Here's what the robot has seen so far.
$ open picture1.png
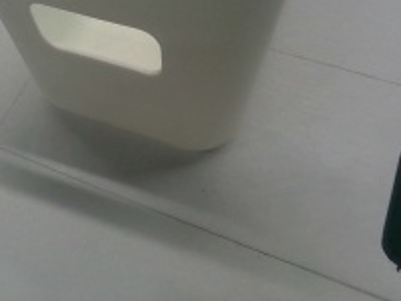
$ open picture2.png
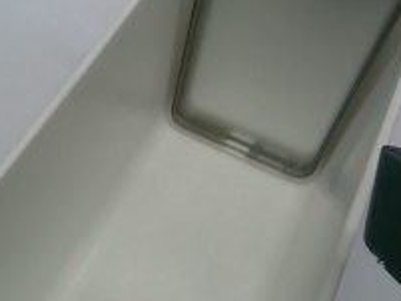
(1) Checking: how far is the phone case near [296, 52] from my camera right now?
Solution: Around 7.8 inches.
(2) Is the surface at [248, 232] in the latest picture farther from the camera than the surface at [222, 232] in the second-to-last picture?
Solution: Yes.
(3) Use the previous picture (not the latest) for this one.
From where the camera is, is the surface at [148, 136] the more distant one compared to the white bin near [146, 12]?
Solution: Yes.
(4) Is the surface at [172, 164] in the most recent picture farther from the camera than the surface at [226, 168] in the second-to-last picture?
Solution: Yes.
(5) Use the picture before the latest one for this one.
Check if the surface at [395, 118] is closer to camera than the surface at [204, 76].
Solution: No.
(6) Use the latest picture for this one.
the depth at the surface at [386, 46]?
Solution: Around 7.2 inches.
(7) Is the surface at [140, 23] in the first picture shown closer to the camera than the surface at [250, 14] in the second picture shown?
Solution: Yes.
